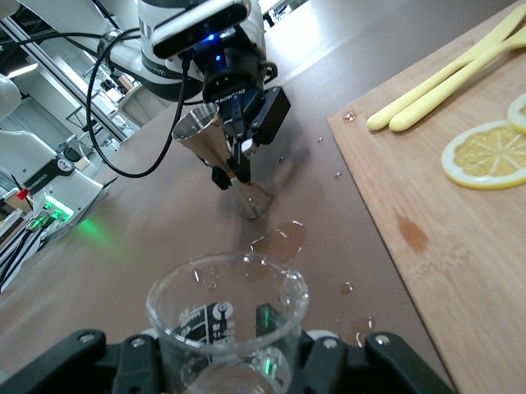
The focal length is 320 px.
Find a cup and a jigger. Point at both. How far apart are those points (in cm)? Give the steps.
Cup: pixel (227, 311), depth ≈ 14.5 cm
Jigger: pixel (200, 130), depth ≈ 27.1 cm
Difference across the image ≈ 11.6 cm
Depth difference = 27.1 - 14.5 = 12.6 cm
Straight-line distance = √(difference across the image² + depth difference²) = √(11.6² + 12.6²) = 17.1 cm
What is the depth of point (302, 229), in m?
0.28
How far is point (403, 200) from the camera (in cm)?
20.8
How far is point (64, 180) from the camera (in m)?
0.82
